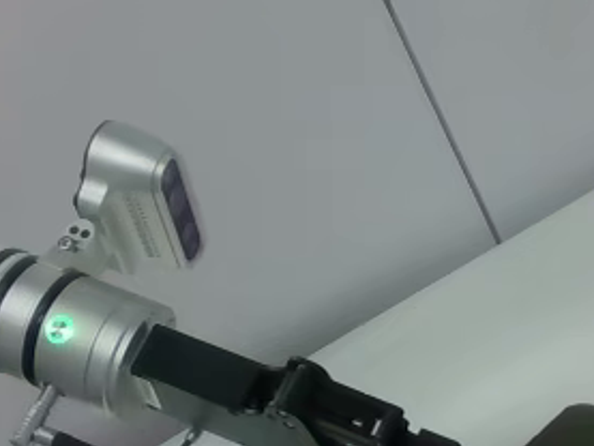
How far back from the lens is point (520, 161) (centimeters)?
92.7

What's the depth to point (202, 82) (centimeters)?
86.7

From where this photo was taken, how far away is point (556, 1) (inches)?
35.6

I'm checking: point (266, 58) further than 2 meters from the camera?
no

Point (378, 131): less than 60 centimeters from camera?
no

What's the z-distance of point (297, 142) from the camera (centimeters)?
89.1

